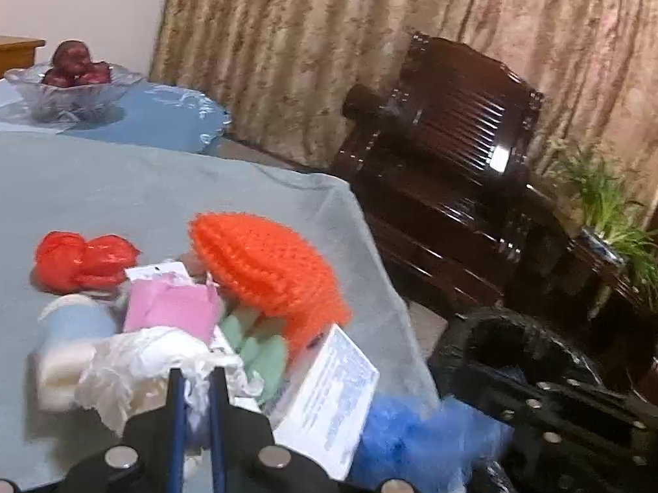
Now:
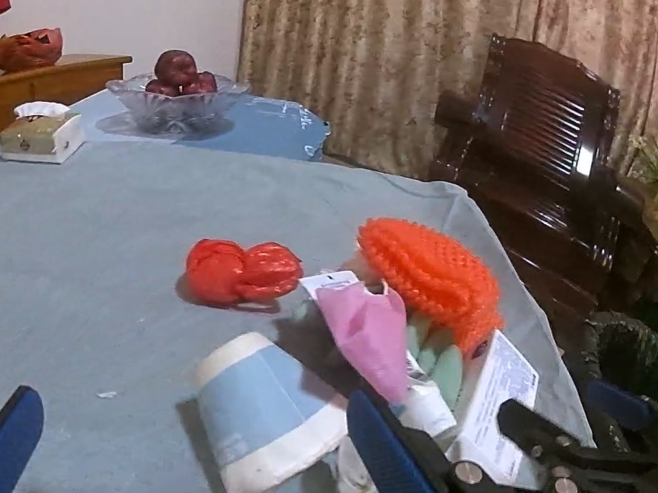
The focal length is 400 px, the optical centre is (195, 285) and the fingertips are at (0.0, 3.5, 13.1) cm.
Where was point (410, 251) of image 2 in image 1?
[233, 243]
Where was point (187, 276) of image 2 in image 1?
[37, 266]
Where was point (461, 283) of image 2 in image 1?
[279, 274]
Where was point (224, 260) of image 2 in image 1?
[67, 252]
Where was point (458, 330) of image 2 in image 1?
[285, 320]
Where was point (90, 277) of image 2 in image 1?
out of view
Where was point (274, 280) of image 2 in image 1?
[109, 271]
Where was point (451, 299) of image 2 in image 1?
[267, 290]
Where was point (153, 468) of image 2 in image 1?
out of view
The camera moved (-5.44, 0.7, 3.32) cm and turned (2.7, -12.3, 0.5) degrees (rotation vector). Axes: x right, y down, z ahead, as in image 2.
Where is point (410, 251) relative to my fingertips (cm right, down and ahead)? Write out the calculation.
Match in image 1: (233, 243)
Lens distortion: too large to triangulate
Depth by eye ≈ 24.4 cm
Right of the camera ≈ 14.6 cm
Down from the camera ≈ -2.4 cm
From the fingertips = (right, down, depth) - fingertips = (14.6, -2.4, 24.4) - (0.0, 3.5, 13.1) = (14.6, -5.9, 11.3) cm
Between the fingers? no
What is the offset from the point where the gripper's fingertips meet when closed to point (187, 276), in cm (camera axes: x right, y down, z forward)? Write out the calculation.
Match in image 1: (37, 266)
Lens distortion: too large to triangulate
Depth by eye ≈ 30.6 cm
Right of the camera = (x - centre x) * depth / focal length = (187 - 195) * 30.6 / 400 = -0.6 cm
Down from the camera = (y - centre y) * depth / focal length = (276 - 285) * 30.6 / 400 = -0.7 cm
From the fingertips = (right, down, depth) - fingertips = (-0.6, -0.7, 30.6) - (0.0, 3.5, 13.1) = (-0.6, -4.2, 17.5) cm
Between the fingers? no
